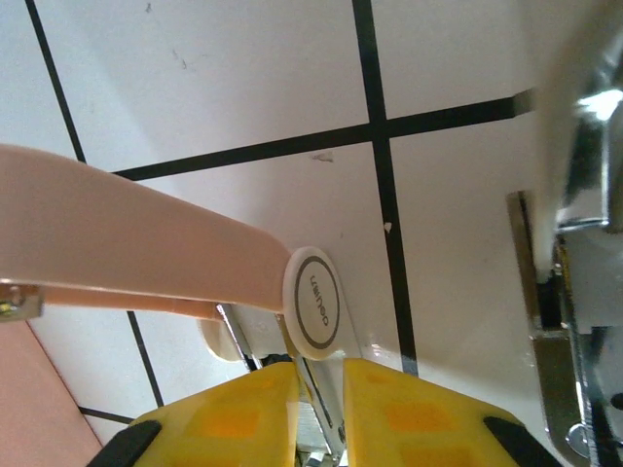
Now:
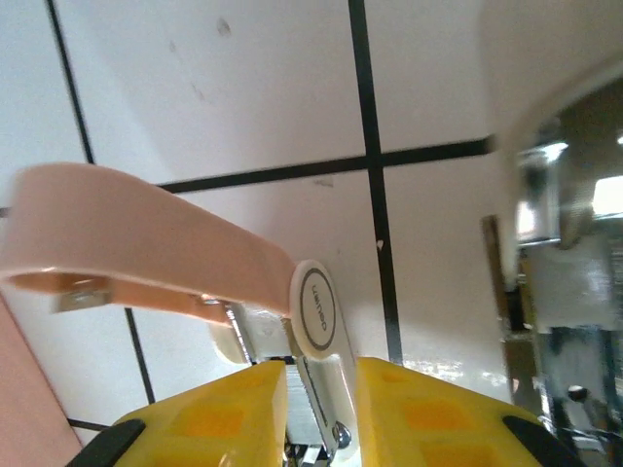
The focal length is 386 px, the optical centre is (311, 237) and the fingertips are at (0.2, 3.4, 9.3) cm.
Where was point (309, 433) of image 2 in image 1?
[311, 434]
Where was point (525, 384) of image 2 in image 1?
[558, 388]
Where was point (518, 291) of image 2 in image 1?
[553, 283]
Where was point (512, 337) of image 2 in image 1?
[544, 335]
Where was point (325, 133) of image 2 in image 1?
[322, 100]
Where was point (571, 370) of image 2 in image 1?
[615, 374]
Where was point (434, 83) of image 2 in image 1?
[448, 33]
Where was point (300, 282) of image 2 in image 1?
[295, 273]
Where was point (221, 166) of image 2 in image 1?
[209, 143]
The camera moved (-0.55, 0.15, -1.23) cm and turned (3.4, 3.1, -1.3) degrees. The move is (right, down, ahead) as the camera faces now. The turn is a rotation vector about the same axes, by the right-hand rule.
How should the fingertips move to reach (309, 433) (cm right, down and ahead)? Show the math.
In image 1: (311, 434)
Lens distortion: small
With the camera's turn undone = (311, 434) rotated by (-3.4, -3.1, 1.3) degrees = (285, 464)
Parallax in y = 464 - 433 = 31 px
Pixels from centre = 464 - 237 = 227 px
Depth = (focal length * move down - pixels from centre * move ahead) / parallax = (386 * 0.15 - 227 * (-1.23)) / 31 = (57.9 - (-279.21)) / 31 = 337.11 / 31 = 10.9 cm
Right of the camera = (x - centre x) * depth / focal length = (309 - 311) * 10.9 / 386 = -0.1 cm
Down from the camera = (y - centre y) * depth / focal length = (433 - 237) * 10.9 / 386 = 5.5 cm
Offset = (right, down, depth) - fingertips = (-0.1, 5.5, 10.9) - (0.2, 3.4, 9.3) = (-0.3, 2.1, 1.6) cm
Would closing now pinch that exact spot? no
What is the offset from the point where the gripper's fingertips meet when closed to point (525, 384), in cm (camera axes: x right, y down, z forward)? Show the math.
In image 1: (558, 388)
Lens distortion: small
With the camera's turn undone = (558, 388) rotated by (-3.4, -3.1, 1.3) degrees = (532, 415)
Parallax in y = 415 - 384 = 31 px
Pixels from centre = 415 - 237 = 178 px
Depth = (focal length * move down - pixels from centre * move ahead) / parallax = (386 * 0.15 - 178 * (-1.23)) / 31 = (57.9 - (-218.94)) / 31 = 276.84 / 31 = 8.9 cm
Right of the camera = (x - centre x) * depth / focal length = (525 - 311) * 8.9 / 386 = 4.9 cm
Down from the camera = (y - centre y) * depth / focal length = (384 - 237) * 8.9 / 386 = 3.4 cm
Offset = (right, down, depth) - fingertips = (4.9, 3.4, 8.9) - (0.2, 3.4, 9.3) = (4.7, 0.0, -0.4) cm
Would closing now pinch that exact spot? maybe
